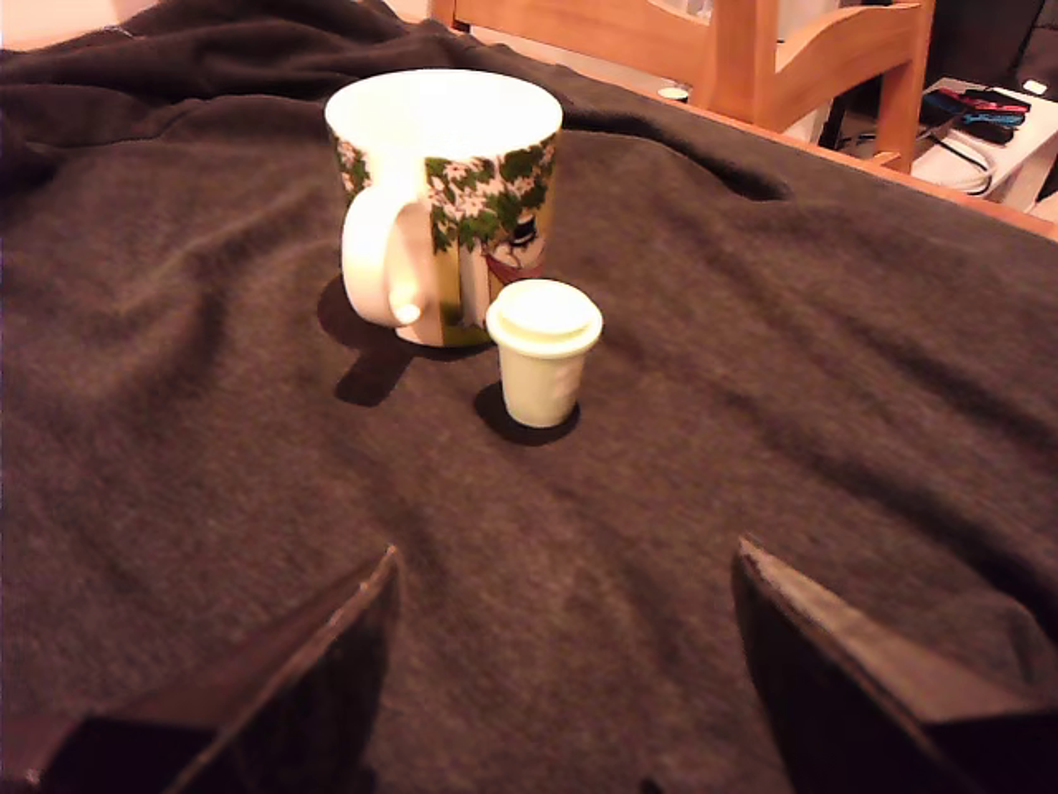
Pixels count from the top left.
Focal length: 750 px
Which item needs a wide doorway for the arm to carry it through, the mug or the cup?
the mug
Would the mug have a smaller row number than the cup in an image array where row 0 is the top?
yes
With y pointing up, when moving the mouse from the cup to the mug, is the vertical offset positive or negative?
positive
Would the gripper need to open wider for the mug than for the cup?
yes
